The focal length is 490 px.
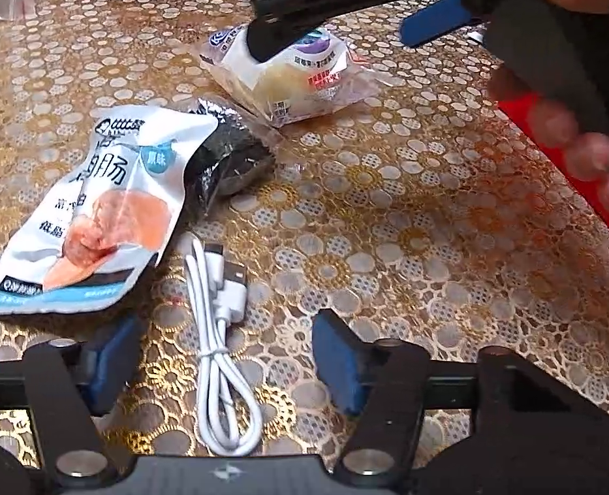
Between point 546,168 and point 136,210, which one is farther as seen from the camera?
point 546,168

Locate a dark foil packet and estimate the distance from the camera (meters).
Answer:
[232, 153], 0.209 meters

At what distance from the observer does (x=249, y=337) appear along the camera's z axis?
176 mm

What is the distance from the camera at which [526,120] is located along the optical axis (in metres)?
0.316

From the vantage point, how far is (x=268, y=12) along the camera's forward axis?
149 millimetres

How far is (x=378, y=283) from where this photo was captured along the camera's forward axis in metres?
0.205

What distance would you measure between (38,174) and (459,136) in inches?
9.70

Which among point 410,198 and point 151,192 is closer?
point 151,192

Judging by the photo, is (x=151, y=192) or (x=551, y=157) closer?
(x=151, y=192)

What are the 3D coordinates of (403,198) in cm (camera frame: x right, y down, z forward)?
(5.0, -2.4, 24.4)

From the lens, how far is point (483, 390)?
8.4 centimetres

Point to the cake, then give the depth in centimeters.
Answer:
[290, 74], 24.2 centimeters

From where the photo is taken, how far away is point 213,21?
0.355 m

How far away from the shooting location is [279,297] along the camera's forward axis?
0.625 ft

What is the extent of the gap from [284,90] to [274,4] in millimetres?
99

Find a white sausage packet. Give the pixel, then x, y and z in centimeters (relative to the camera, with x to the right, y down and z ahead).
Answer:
(94,218), at (-7.9, -1.0, 17.4)

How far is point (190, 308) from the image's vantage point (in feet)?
0.590

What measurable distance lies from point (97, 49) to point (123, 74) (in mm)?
42

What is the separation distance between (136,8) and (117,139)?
0.226 m

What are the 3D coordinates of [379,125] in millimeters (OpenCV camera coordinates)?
(46, -72, 287)
